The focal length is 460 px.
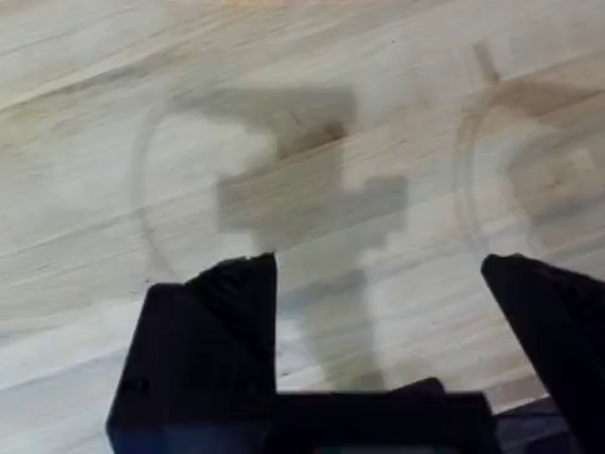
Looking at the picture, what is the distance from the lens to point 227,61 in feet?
1.491

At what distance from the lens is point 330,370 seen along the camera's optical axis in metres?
0.520

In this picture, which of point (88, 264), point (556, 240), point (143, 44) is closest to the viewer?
point (143, 44)

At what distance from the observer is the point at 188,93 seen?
17.96 inches

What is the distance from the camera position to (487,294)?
52.0 centimetres

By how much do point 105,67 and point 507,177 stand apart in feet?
1.403

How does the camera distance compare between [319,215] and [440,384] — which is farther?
[440,384]

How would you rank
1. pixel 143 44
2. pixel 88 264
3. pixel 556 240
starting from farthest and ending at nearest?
pixel 556 240
pixel 88 264
pixel 143 44

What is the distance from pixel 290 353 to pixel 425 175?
0.795ft

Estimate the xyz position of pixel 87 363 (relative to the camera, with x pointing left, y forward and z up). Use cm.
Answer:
(23.7, 49.2, -15.1)

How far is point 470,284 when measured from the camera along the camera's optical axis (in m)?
0.517

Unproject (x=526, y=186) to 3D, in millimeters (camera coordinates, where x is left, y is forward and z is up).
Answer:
(-237, 503, 43)

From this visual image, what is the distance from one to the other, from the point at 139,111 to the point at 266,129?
129mm

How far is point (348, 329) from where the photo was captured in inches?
20.22

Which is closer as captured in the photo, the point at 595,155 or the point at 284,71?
the point at 284,71

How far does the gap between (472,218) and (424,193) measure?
0.060m

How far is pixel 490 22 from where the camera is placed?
47.2 cm

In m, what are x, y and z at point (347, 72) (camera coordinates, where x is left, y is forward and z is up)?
(-0.045, 0.467, 0.155)

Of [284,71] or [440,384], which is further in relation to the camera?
[440,384]

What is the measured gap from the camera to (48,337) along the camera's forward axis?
48.3cm

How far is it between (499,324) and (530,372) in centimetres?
7.2

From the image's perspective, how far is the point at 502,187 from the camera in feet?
1.645

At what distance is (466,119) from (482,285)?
18.1 cm
